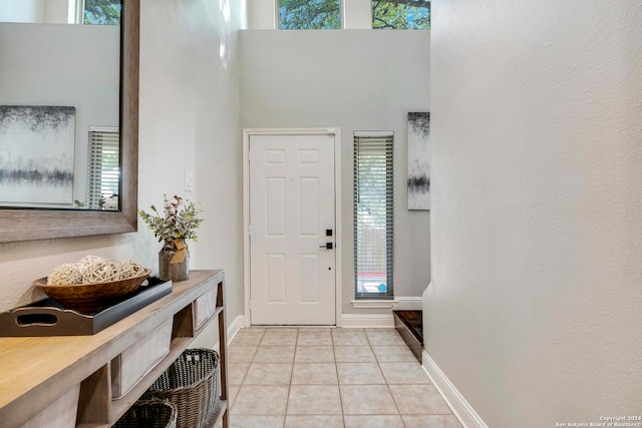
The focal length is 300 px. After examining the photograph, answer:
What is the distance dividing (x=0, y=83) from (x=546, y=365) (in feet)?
6.14

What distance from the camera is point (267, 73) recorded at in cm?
315

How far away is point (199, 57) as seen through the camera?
6.97 feet

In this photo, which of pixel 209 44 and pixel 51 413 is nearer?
pixel 51 413

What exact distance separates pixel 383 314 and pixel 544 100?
2516 mm

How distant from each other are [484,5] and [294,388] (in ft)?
8.06

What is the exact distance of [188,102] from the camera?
1.94 meters

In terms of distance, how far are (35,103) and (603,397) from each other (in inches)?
72.7

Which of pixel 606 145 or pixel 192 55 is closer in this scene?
pixel 606 145

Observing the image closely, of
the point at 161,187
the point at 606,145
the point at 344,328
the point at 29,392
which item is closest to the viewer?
the point at 29,392

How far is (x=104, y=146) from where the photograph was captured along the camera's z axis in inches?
45.0

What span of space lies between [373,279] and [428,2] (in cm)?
327

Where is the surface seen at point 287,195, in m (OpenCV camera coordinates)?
(-0.35, -0.19, 3.12)

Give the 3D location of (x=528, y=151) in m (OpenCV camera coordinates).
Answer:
(0.79, -0.24, 1.13)

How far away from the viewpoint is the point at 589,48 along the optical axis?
888 mm

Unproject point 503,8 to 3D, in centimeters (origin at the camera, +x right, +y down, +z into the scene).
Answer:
(79, -89, 130)

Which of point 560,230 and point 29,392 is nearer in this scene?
point 29,392

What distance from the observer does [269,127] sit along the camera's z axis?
10.2 ft

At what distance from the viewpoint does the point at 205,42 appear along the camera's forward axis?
2.24 meters

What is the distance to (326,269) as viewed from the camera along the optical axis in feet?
10.2

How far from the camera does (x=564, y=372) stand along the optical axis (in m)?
0.99

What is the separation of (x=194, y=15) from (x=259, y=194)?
1.60m

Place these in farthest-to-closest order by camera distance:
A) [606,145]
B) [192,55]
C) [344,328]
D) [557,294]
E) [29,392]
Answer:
[344,328] → [192,55] → [557,294] → [606,145] → [29,392]
